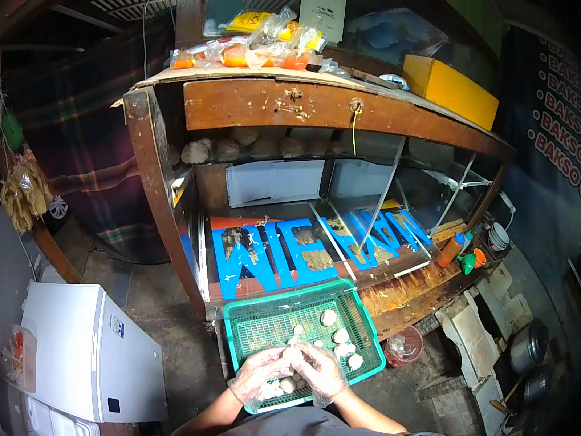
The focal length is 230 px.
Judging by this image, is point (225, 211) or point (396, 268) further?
point (225, 211)

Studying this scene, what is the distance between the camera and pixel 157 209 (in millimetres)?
289

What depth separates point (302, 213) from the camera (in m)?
0.83

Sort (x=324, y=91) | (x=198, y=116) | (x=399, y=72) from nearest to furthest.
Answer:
1. (x=198, y=116)
2. (x=324, y=91)
3. (x=399, y=72)

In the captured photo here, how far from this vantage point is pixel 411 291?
2.532ft

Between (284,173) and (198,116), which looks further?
(284,173)

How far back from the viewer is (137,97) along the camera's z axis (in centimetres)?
18.1

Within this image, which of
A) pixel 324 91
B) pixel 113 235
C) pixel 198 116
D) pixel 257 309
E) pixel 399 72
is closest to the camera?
pixel 198 116

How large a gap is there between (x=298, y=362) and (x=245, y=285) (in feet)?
0.82

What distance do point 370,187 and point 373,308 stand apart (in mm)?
507

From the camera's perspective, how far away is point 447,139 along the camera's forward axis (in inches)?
16.30

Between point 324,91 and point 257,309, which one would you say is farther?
point 257,309

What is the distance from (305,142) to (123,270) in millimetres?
1836

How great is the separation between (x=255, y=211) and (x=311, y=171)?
262 millimetres

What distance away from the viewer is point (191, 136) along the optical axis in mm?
576

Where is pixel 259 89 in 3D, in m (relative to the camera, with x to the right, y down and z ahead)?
(-0.036, -0.164, 0.251)

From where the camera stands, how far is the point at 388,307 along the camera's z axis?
713 mm

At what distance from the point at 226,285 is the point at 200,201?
347 mm

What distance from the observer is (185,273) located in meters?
0.41

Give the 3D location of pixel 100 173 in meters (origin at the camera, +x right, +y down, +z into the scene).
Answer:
(-0.706, -0.168, 0.603)

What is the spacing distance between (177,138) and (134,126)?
14.55 inches

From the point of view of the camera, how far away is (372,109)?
31.7cm

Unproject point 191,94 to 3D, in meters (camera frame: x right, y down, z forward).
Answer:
(-0.119, -0.152, 0.227)
